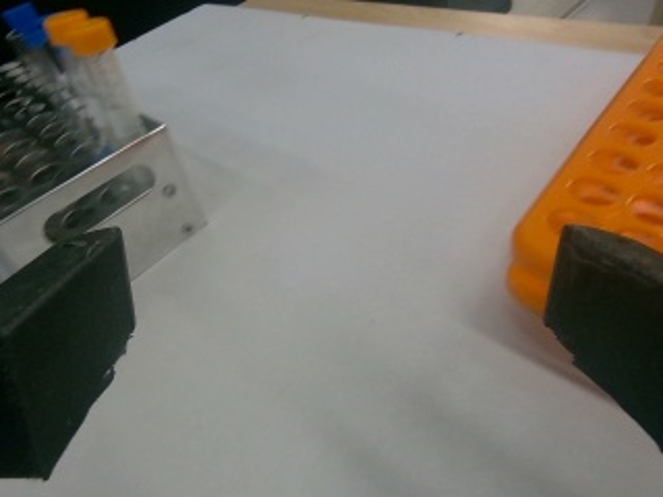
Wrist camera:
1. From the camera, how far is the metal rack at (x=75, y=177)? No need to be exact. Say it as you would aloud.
twenty-two centimetres
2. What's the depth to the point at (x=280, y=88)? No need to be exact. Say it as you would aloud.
forty-one centimetres
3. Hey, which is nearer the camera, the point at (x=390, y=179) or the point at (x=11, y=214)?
the point at (x=11, y=214)
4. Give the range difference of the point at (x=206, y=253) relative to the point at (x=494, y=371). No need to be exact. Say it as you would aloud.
eight centimetres
